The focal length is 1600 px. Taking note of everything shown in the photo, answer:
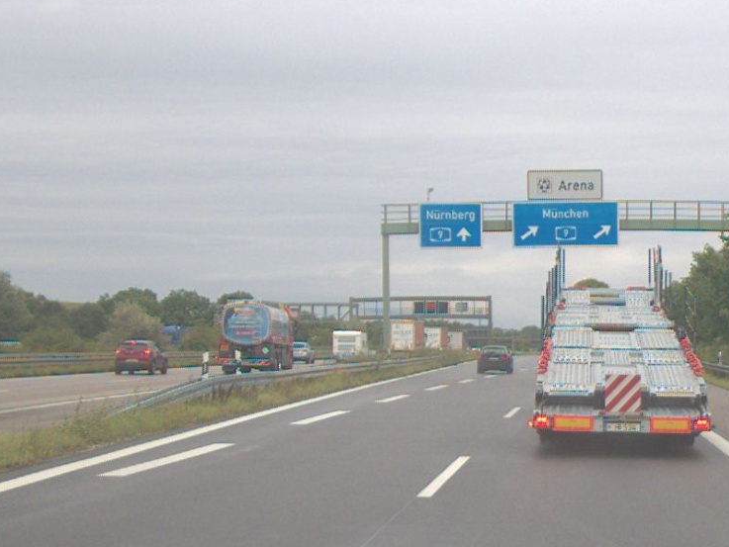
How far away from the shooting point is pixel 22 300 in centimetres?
1901

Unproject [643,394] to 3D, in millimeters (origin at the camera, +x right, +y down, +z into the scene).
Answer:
(3760, 1543, 21305)

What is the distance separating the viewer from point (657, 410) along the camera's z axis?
21.5 meters

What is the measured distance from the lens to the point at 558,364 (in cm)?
2479

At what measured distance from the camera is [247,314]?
77501 mm

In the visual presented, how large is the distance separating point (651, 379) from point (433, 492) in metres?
5.22

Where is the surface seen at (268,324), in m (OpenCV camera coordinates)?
(-4.45, 2.34, 77.27)

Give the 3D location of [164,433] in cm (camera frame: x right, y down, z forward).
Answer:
(-329, 257, 2733)

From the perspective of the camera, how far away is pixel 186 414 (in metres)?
30.2

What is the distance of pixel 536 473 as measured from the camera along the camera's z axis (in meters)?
19.2

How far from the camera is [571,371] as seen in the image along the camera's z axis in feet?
77.4

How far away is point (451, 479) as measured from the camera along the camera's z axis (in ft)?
60.2

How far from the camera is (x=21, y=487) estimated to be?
17378mm
